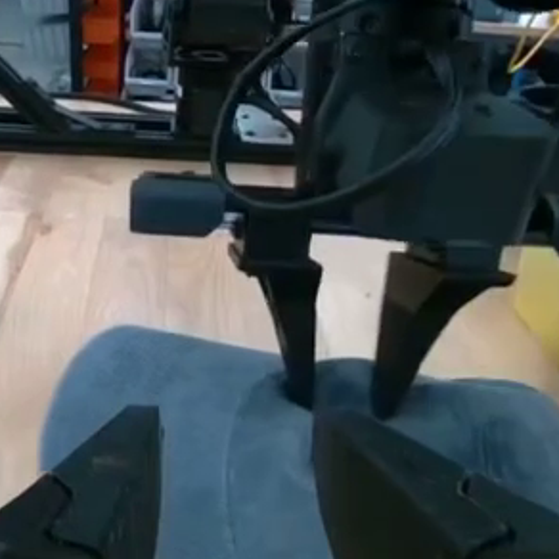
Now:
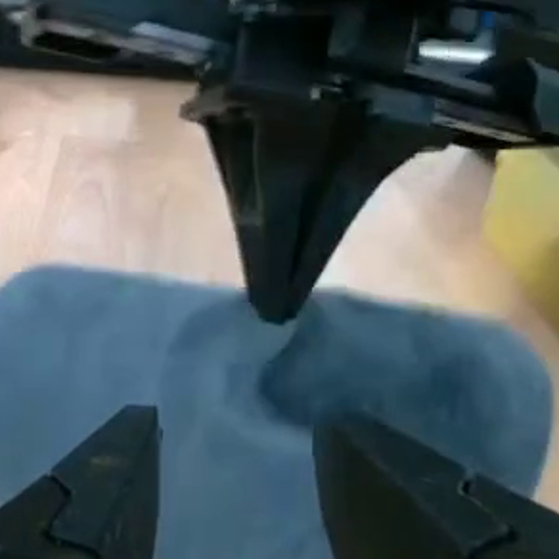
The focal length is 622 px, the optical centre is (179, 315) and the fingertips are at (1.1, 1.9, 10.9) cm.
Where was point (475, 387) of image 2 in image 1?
[513, 446]
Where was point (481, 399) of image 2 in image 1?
[519, 456]
